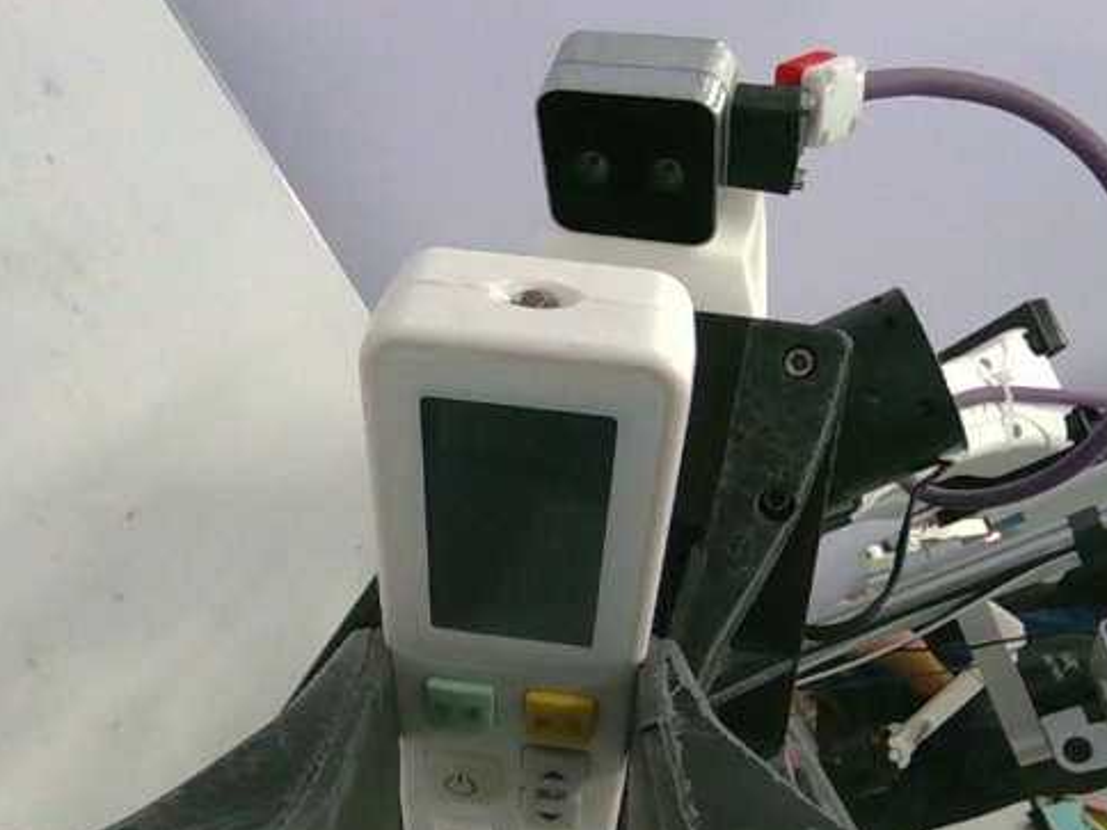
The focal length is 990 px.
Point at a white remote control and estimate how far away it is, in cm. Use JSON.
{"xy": [524, 353], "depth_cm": 9.9}
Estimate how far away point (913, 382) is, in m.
0.288
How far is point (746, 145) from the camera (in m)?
0.227
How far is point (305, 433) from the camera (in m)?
0.603
